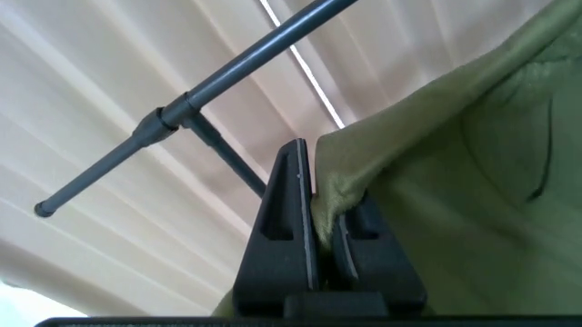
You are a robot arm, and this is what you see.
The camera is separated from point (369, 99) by 588 mm.
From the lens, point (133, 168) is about 717 mm away.
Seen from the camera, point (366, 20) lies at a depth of 493 mm.
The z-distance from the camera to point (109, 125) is 647 mm.
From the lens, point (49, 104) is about 622 mm away.
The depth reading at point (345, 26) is 501 mm.
